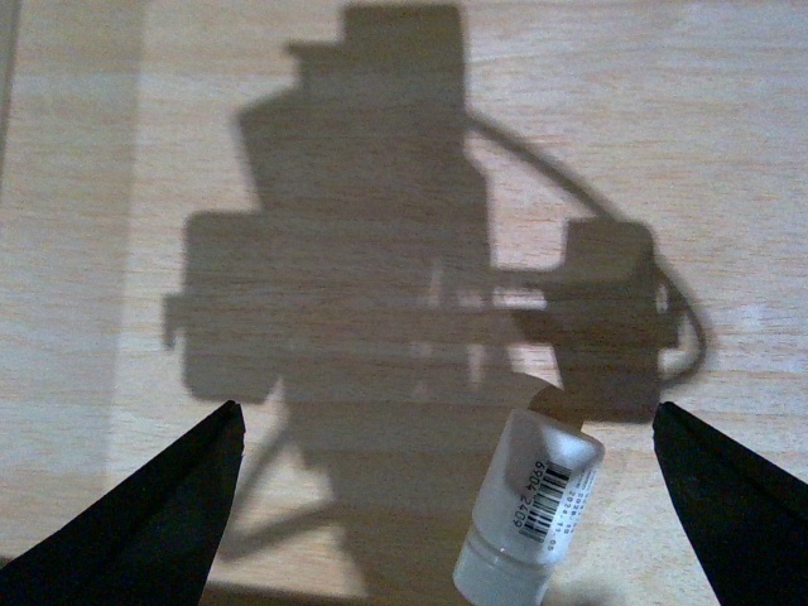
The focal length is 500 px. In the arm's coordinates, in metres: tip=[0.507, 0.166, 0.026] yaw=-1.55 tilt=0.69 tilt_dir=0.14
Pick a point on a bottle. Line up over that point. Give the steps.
Bottle: pixel (530, 506)
Spot straight below the gripper: (446, 410)
Error right in the image ≈ 0.021 m
Error up in the image ≈ -0.021 m
Image right, in the arm's axes = (cos(yaw), sin(yaw)) = (cos(-1.55), sin(-1.55)) = (0.021, -1.000)
Image up, in the arm's axes = (-sin(yaw), cos(yaw)) = (1.000, 0.021)
Move = error right · image right + error up · image up = 0.021 · (0.021, -1.000) + (-0.021) · (1.000, 0.021) = (-0.021, -0.021) m
Goal = tip + move = (0.507, 0.166) + (-0.021, -0.021) = (0.486, 0.145) m
Distance to move = √((-0.021)² + (-0.021)²) = 0.030 m
Lined up before the move (within 0.02 m)? 0.030 ≥ 0.02, so no
